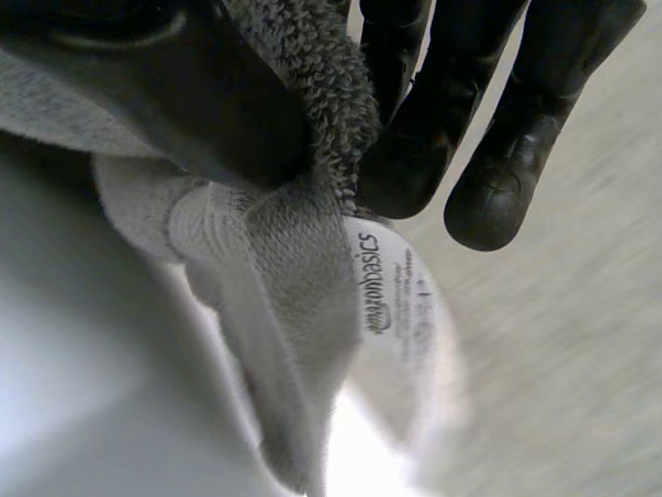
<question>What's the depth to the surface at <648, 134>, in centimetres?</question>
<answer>Its depth is about 50.9 cm.</answer>
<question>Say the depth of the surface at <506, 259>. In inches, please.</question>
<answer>About 22.1 in.</answer>
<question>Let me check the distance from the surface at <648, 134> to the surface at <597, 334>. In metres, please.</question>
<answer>Looks like 0.213 m.</answer>
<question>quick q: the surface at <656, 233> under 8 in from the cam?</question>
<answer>no</answer>
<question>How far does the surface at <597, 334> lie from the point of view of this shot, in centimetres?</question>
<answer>53.7 cm from the camera.</answer>
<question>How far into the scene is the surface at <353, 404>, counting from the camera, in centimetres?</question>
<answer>59.2 cm or so.</answer>
